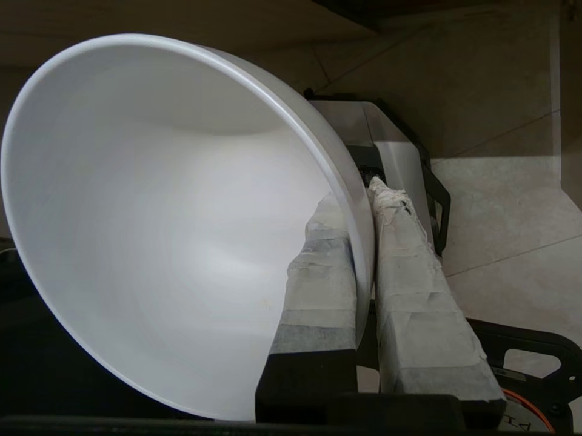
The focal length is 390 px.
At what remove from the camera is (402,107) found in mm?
936

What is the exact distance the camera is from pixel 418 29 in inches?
33.89

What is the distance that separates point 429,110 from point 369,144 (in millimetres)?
222

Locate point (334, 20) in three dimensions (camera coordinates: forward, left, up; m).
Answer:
(0.671, -0.077, 0.344)

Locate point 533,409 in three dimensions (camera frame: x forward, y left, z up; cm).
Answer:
(23.8, -15.9, -12.6)

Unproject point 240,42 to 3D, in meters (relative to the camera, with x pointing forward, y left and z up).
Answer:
(0.824, 0.102, 0.365)

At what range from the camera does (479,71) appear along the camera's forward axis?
33.23 inches

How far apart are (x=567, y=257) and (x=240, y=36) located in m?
0.92

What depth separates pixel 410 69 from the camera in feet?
2.94

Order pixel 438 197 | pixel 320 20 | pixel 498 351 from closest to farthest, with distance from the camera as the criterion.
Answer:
pixel 498 351 < pixel 320 20 < pixel 438 197

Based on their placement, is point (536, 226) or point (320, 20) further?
point (536, 226)

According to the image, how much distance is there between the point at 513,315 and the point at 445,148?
506 millimetres

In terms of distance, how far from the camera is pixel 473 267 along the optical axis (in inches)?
39.90

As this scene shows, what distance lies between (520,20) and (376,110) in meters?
0.37

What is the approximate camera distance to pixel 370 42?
0.91 m

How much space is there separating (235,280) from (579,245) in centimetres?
100.6

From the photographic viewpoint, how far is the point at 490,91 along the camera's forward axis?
850 mm

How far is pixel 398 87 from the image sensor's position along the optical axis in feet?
3.03

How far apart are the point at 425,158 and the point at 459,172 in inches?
7.27

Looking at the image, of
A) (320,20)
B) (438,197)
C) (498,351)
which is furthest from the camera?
(438,197)

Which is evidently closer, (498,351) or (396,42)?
(498,351)

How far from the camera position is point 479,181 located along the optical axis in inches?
36.64
